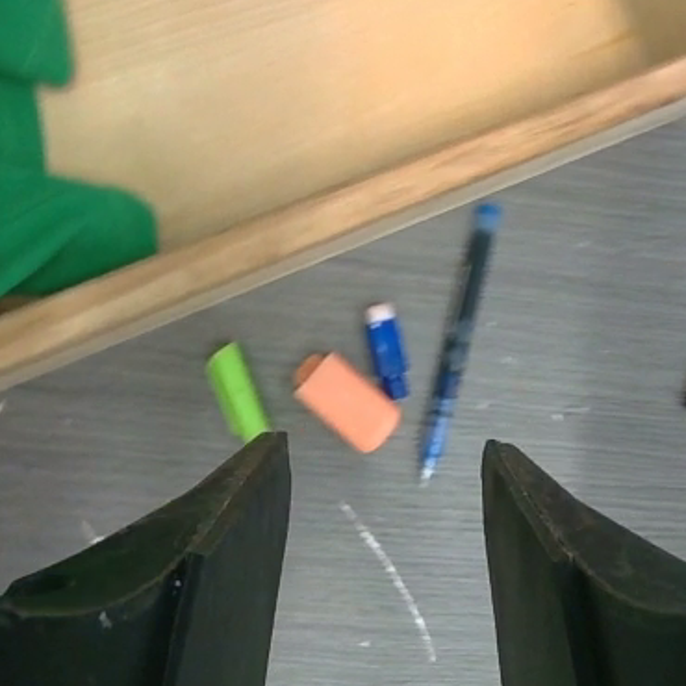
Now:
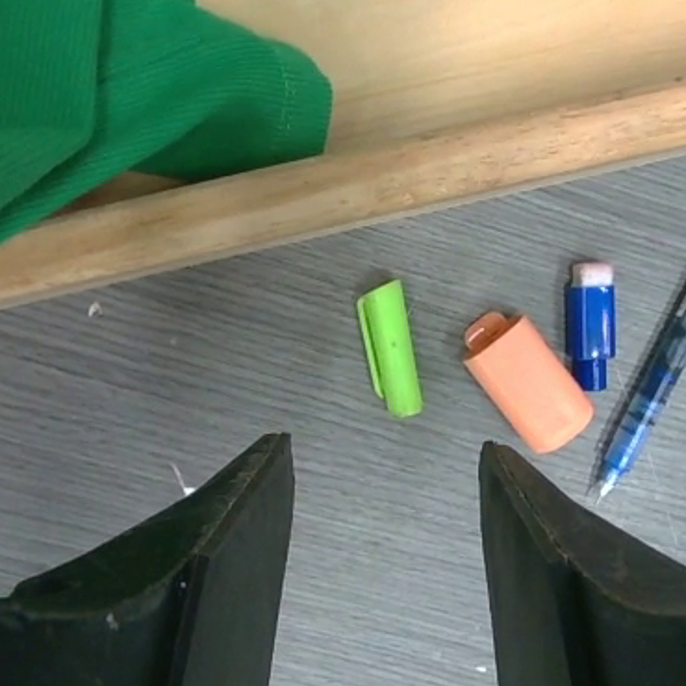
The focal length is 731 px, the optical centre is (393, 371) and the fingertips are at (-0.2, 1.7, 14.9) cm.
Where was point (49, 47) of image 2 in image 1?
out of view
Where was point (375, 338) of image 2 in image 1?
[224, 388]
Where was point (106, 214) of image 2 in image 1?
out of view
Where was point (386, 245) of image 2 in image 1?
[222, 320]
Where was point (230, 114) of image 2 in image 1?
[81, 242]
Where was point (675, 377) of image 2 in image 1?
[459, 378]
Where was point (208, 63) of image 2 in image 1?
[61, 210]
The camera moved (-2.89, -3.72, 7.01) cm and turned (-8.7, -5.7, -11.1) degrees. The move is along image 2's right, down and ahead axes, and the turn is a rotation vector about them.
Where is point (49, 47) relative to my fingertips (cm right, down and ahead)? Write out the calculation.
Same point in image 1: out of view, so can't triangulate
Estimated depth ≈ 16.2 cm
Right of the camera = (x − centre x) × depth ÷ focal length = (49 − 393) × 16.2 ÷ 731 = -7.6 cm
Down from the camera = (y − centre y) × depth ÷ focal length = (47 − 371) × 16.2 ÷ 731 = -7.2 cm
Offset = (right, down, depth) − fingertips = (-7.6, -7.2, 16.2) − (-0.2, 1.7, 14.9) = (-7.4, -8.9, 1.3) cm
Between the fingers? no
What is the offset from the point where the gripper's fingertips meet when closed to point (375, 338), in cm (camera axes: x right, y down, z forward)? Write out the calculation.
Same point in image 1: (224, 388)
Lens distortion: small
Without the rotation = (224, 388) rotated by (8.7, 5.7, 11.1) degrees = (308, 252)
Disparity in y = 252 − 338 = -86 px
Pixels from centre = 252 − 371 = -119 px
Depth = (focal length × move down − pixels from centre × move ahead) ÷ disparity = (731 × (-3.72) − (-119) × 7.01) ÷ (-86) = (-2719.32 − (-834.19)) ÷ (-86) = -1885.13 ÷ (-86) = 21.9 cm
Right of the camera = (x − centre x) × depth ÷ focal length = (375 − 393) × 21.9 ÷ 731 = -0.5 cm
Down from the camera = (y − centre y) × depth ÷ focal length = (338 − 371) × 21.9 ÷ 731 = -1.0 cm
Offset = (right, down, depth) − fingertips = (-0.5, -1.0, 21.9) − (-0.2, 1.7, 14.9) = (-0.3, -2.7, 7.0) cm
Between the fingers? no
